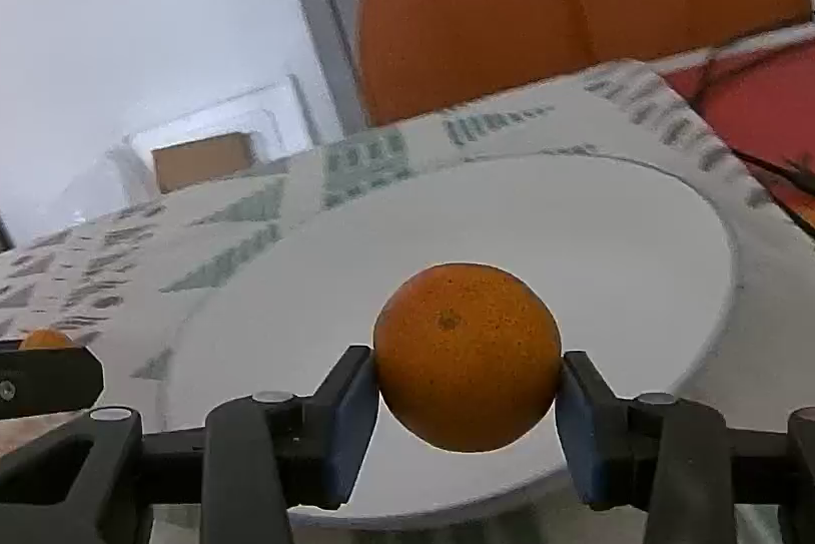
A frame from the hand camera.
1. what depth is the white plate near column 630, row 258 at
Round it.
11 inches.
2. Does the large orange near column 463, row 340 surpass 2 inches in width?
No.
